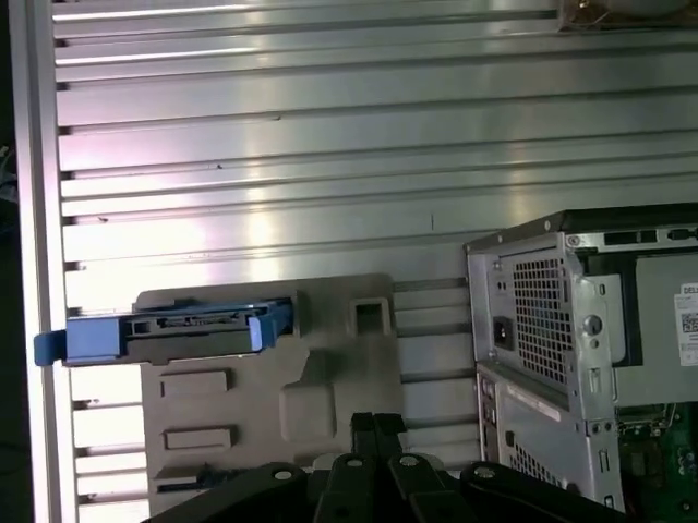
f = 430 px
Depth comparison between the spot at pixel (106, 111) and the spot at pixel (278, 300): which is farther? the spot at pixel (106, 111)
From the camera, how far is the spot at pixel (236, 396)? ~14.2 in
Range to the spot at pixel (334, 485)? ~3.9 in
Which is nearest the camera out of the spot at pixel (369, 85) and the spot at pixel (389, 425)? the spot at pixel (389, 425)
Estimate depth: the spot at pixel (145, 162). ~14.9 in
